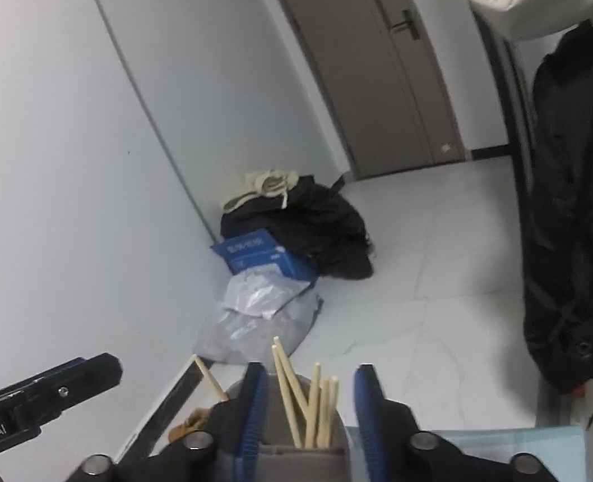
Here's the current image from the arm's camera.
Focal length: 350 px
In camera coordinates, the surface at [457, 349] has a depth of 87 cm.
In this photo, of the surface at [455, 310] and the surface at [276, 64], the one closer to the camera is the surface at [455, 310].
In the comparison between the surface at [426, 76] and the surface at [213, 34], the closer to the camera is the surface at [213, 34].
The image puts the surface at [399, 188] at a depth of 212 cm.
The z-distance from the camera to the surface at [74, 203] is 93 cm.
The Euclidean distance from the surface at [426, 76] to the surface at [74, 203] measures 208 cm.
